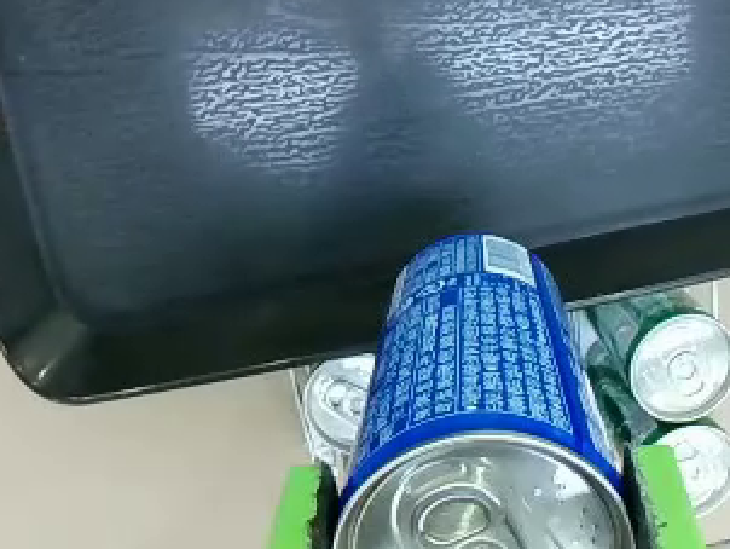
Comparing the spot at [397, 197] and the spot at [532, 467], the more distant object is the spot at [397, 197].
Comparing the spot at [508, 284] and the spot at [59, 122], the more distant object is the spot at [59, 122].
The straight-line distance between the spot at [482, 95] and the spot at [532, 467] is 8 inches.
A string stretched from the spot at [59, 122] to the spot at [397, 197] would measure 5 inches.
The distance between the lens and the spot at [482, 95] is 12 inches.
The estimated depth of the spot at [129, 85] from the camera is 13 inches.
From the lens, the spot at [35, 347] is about 13 inches away.
